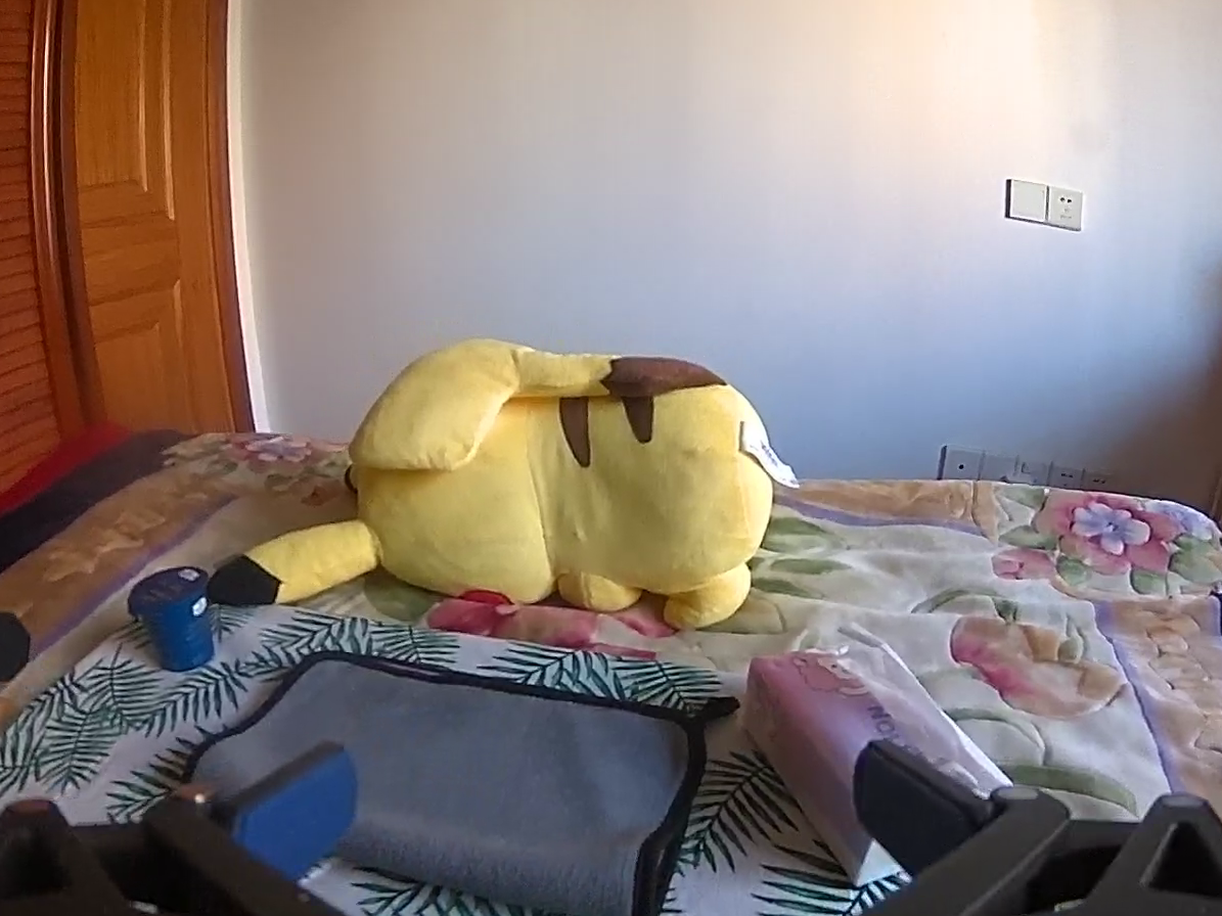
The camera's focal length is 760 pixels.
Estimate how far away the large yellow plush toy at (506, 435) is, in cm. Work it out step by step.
Real size ≈ 21.7 cm
Edge pixels: (498, 592), (511, 345)
Apparent size = sqrt((511 - 498)^2 + (592 - 345)^2) = 247 px
Distance = focal length * real size / apparent size = 760 * 21.7 / 247 = 66.8 cm
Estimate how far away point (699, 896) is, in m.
0.36
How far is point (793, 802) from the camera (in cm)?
42.4
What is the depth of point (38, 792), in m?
0.39
